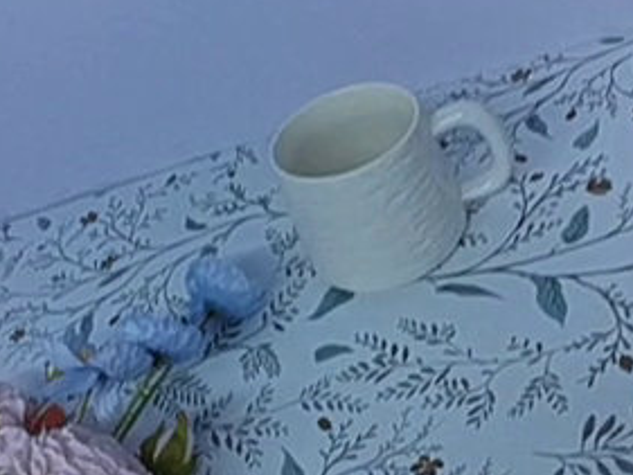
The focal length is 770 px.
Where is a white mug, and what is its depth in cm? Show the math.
Position in the image: (375, 192)
Opposite edges: (290, 214), (507, 139)
Span in pixels = sqrt((507 - 290)^2 + (214 - 139)^2) = 230 px
True span: about 12.9 cm
Distance = focal length * true span / span in pixels = 770 * 12.9 / 230 = 43.2 cm
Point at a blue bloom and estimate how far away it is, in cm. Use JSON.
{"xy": [219, 287], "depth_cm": 43.6}
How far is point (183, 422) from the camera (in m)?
0.369
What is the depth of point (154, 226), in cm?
57.1
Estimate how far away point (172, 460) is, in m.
0.358
